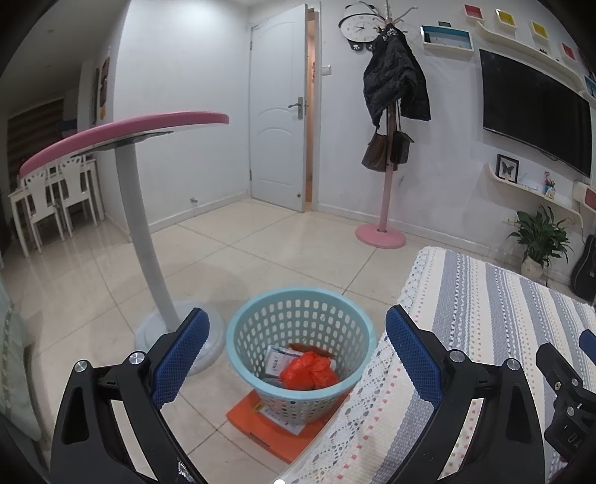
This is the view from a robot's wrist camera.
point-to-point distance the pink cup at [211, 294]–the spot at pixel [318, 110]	No pink cup in this image
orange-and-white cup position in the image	No orange-and-white cup in view
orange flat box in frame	True
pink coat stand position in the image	[386, 198]
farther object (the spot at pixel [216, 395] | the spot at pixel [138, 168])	The spot at pixel [138, 168]
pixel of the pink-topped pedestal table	[142, 209]
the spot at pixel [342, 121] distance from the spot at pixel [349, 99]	19.3 centimetres
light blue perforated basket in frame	True
